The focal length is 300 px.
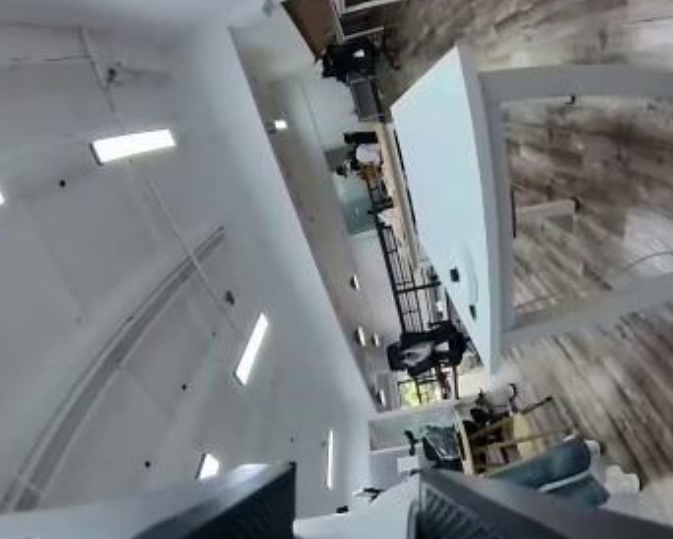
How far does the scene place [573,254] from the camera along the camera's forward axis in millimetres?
1174

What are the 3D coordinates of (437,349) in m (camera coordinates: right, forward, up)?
(1.038, 2.842, -0.796)

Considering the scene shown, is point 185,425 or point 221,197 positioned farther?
point 221,197

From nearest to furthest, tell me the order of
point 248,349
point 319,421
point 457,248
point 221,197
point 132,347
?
point 457,248
point 132,347
point 248,349
point 221,197
point 319,421

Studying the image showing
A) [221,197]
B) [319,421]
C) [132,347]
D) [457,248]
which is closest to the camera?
[457,248]

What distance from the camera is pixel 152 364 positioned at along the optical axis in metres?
2.74

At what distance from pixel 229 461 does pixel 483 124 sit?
4304mm

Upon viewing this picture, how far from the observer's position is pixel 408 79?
3.89m

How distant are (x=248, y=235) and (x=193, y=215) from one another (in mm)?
956

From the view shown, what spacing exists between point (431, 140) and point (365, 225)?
5.83m

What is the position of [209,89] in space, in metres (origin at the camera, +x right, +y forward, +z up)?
(-1.735, 3.789, 2.513)

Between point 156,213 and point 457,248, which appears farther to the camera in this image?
point 156,213

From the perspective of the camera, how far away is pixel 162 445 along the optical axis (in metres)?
2.46

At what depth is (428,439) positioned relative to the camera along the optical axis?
290.3 centimetres

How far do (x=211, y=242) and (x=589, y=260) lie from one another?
4.25 m

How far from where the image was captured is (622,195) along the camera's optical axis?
79.0 cm

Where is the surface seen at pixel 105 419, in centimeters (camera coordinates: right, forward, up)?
(-201.4, 199.0, -118.5)

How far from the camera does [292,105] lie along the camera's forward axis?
7.02 metres

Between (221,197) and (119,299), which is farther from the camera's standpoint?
(221,197)

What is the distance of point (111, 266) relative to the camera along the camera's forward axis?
2.51 meters

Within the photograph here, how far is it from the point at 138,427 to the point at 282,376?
339.0cm

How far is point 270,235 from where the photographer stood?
4.69 metres

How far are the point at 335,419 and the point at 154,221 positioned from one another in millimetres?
5203
